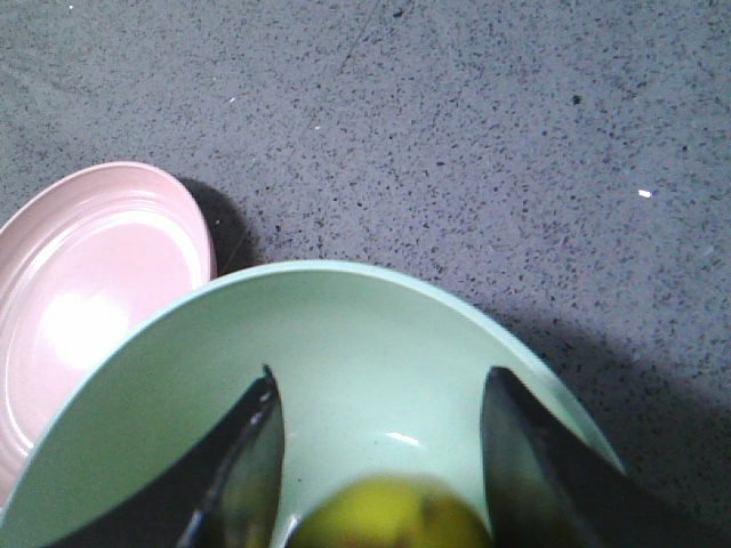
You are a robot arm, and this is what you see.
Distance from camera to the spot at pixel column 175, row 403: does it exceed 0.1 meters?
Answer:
yes
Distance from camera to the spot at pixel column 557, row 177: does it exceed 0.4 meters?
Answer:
no
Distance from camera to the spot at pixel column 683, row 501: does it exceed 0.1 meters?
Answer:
yes
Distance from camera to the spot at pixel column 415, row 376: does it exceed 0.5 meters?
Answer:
no
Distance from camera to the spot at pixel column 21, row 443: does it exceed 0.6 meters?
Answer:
no
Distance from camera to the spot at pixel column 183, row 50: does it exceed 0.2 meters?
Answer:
yes
